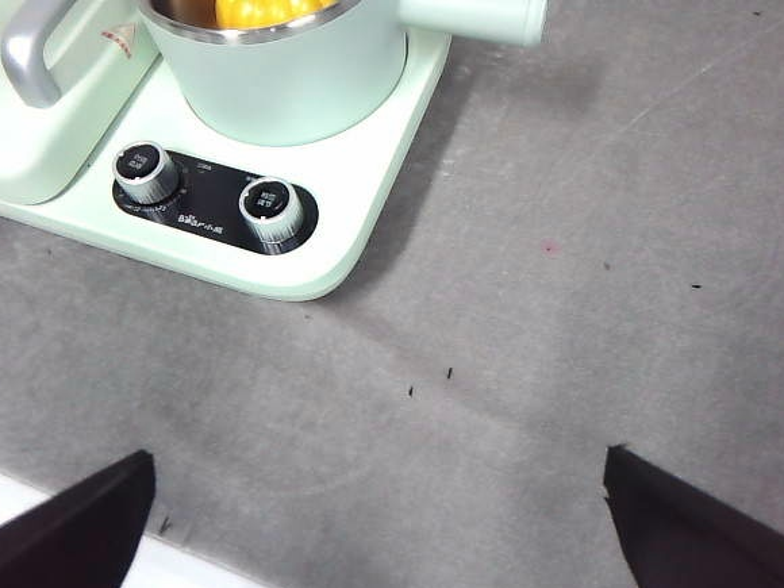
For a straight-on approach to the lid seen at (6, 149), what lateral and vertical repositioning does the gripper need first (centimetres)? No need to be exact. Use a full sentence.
The gripper is lined up with the lid seen at (6, 149) once it moves 22 centimeters left and 4 centimeters up.

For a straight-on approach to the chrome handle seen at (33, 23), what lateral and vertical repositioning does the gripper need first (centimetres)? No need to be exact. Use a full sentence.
The gripper is lined up with the chrome handle seen at (33, 23) once it moves 20 centimeters left and 11 centimeters up.

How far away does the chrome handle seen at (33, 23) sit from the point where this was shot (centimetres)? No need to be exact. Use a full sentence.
The depth of the chrome handle seen at (33, 23) is 35 centimeters.

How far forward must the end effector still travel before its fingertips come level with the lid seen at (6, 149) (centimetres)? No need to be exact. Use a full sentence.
The remaining forward travel before the fingers are even with the lid seen at (6, 149) is 27 centimeters.

